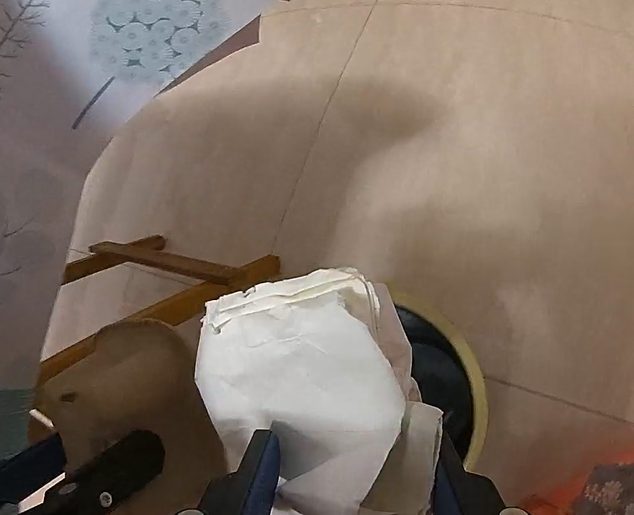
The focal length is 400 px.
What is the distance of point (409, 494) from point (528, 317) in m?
0.555

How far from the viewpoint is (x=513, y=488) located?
0.485 metres

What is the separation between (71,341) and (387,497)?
1153 millimetres

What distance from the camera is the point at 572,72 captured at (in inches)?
24.66

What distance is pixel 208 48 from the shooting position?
0.800 ft

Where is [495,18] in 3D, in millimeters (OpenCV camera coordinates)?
(374, -566, 727)

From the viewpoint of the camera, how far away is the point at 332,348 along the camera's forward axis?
0.325 feet

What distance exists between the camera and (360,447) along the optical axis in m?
0.091

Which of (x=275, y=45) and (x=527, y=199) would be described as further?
(x=275, y=45)

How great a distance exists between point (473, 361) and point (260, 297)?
31.3 centimetres

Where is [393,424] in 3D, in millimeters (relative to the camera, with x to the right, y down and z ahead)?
(18, 40, 89)

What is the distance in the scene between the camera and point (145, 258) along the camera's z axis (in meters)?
0.696

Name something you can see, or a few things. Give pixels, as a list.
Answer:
- bin [447, 384]

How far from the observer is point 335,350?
9.9 centimetres

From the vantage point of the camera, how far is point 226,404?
0.361 feet

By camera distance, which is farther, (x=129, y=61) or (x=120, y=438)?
(x=129, y=61)

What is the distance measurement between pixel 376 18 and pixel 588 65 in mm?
489

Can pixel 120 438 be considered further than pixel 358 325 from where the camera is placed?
Yes
